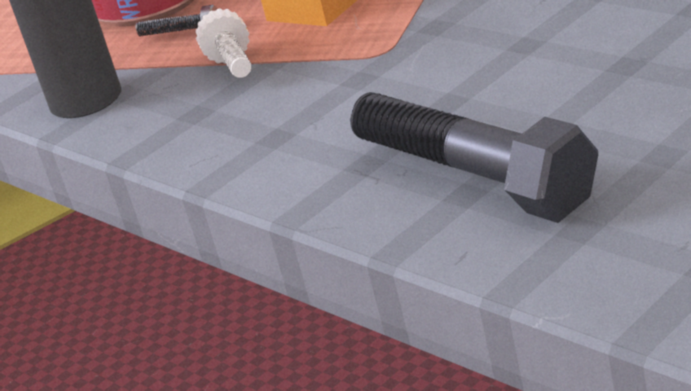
Estimate the distance between the camera and the bolt at (524,161).
41.6 centimeters
What's the depth of the point at (235,31) in this frame?
55.7 centimeters
If I'm looking through this camera, how far away is the point at (33,226)?
228.4 centimeters
From the camera, how far is the point at (582,151)?
42.1 centimeters
Order the point at (561,151) and the point at (674,42) by distance to the camera: which is closest?
The point at (561,151)
Work out how far the point at (674,42) is from the bolt at (524,161).
11.1 centimeters
